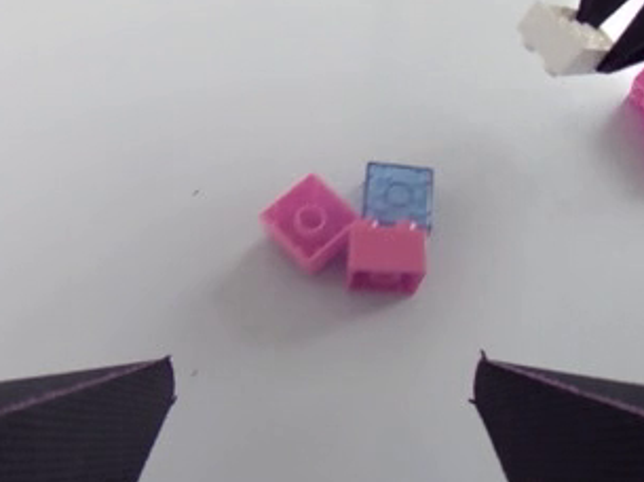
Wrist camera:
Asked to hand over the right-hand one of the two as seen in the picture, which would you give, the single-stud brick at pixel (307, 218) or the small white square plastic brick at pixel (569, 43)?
the small white square plastic brick
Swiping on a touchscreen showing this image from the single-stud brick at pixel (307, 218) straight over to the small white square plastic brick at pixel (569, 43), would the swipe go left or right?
right
